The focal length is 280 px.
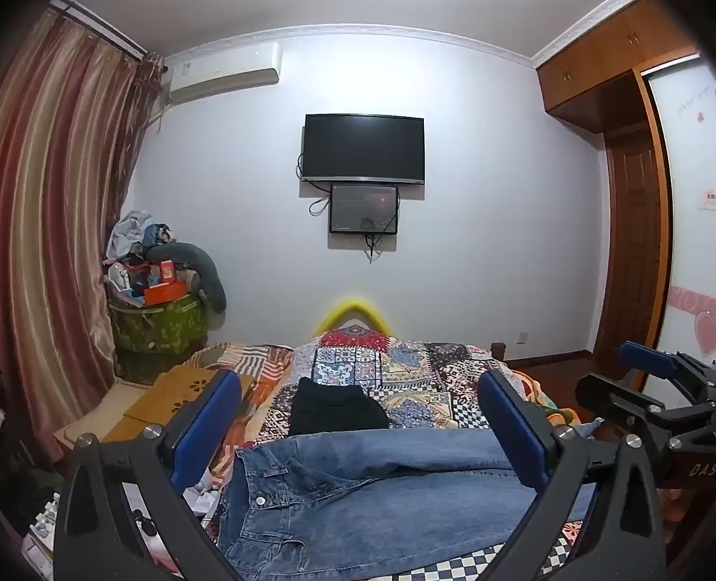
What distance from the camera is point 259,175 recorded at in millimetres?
1614

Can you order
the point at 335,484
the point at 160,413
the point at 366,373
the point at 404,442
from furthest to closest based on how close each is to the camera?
the point at 366,373 → the point at 160,413 → the point at 404,442 → the point at 335,484

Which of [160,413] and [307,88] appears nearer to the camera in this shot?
[160,413]

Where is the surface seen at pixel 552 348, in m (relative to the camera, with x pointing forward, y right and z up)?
(1.957, 1.649, -0.486)

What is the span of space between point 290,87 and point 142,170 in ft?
4.117

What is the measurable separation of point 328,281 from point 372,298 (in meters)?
0.298

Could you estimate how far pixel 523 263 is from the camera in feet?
5.868

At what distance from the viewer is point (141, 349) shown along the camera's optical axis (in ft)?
4.271

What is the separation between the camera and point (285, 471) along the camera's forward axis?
0.442 metres

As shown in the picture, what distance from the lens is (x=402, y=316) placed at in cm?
182.6

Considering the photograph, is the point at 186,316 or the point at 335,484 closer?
the point at 335,484

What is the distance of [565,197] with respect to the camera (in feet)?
5.567

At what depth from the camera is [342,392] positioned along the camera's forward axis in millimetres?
772

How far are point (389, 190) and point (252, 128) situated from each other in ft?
3.280

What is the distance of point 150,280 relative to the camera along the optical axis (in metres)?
1.350

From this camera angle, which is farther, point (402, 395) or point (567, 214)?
point (567, 214)

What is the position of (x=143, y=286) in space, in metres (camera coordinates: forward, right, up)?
(1.290, -1.232, 0.029)

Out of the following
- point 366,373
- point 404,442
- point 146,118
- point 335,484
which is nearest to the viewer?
point 335,484

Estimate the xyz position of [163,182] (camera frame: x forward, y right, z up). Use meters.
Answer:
(1.567, -1.392, 0.777)

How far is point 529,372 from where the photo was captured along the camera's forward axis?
1.887 m

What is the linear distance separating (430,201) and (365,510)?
1683mm

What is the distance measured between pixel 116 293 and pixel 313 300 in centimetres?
128.6

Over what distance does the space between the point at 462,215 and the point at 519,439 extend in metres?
1.826
